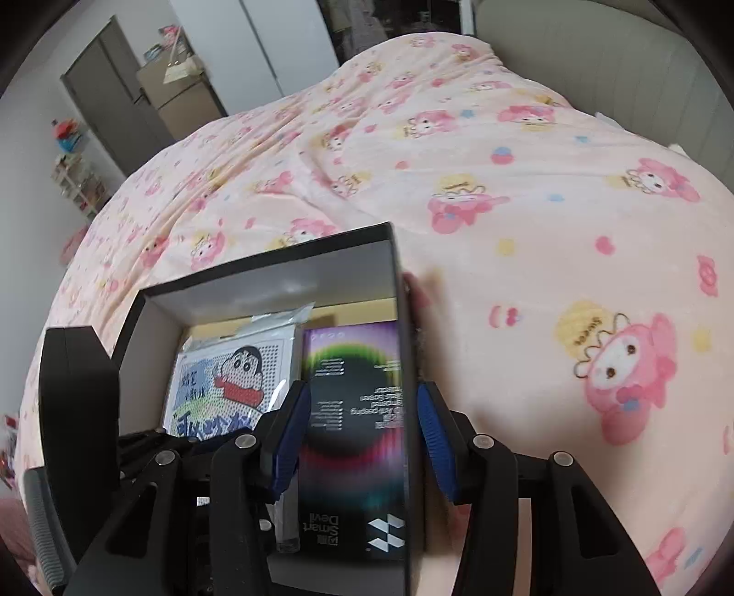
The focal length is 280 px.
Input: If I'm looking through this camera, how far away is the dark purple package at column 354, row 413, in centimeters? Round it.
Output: approx. 19 cm
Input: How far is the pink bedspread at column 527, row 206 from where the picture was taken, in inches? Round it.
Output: approx. 8 in
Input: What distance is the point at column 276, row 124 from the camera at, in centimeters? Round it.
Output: approx. 62 cm
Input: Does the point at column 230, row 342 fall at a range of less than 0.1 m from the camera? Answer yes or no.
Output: no
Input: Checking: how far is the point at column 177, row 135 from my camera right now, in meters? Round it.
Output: approx. 1.36 m
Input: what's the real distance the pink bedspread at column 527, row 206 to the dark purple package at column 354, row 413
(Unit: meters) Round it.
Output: approx. 0.23 m
